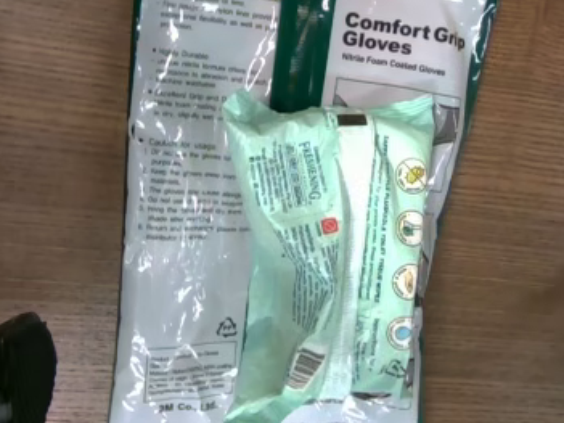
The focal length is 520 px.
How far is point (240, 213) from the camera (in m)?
0.21
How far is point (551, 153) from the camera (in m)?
0.23
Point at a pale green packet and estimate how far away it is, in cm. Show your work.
Position in the image: (328, 161)
Edge pixels: (328, 108), (330, 397)
Apparent size = √((330 - 328)² + (397 - 108)²) = 289 px
Actual size ≈ 10.6 cm
Distance from the camera = focal length · actual size / apparent size = 520 · 10.6 / 289 = 19.1 cm
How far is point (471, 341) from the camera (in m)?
0.24
